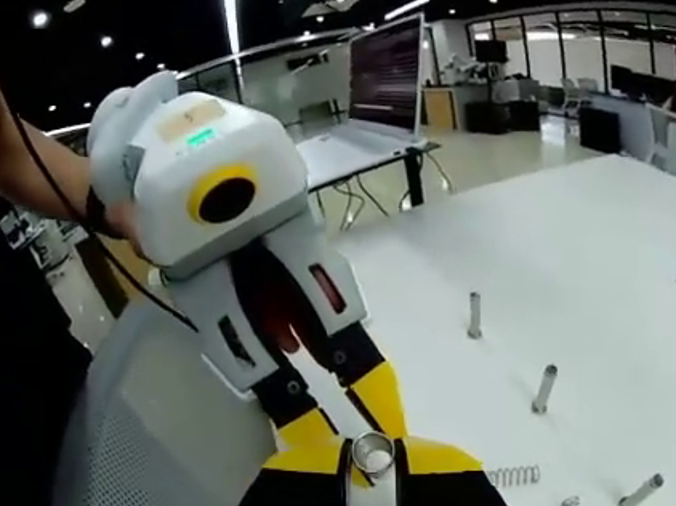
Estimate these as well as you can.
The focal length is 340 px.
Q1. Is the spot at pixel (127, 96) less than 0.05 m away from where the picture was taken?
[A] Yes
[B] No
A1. B

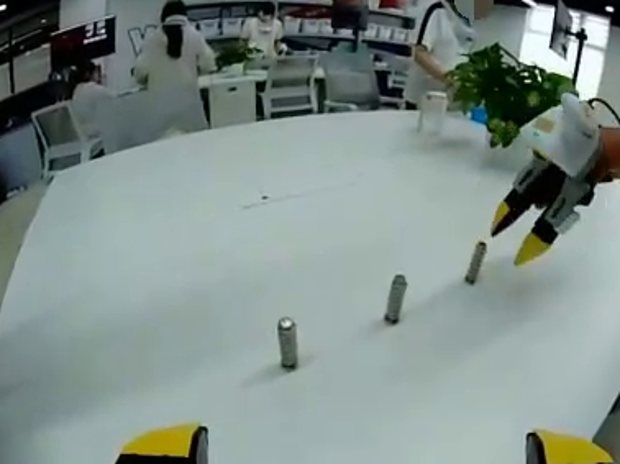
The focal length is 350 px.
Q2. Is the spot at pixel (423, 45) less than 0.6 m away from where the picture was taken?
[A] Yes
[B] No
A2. B

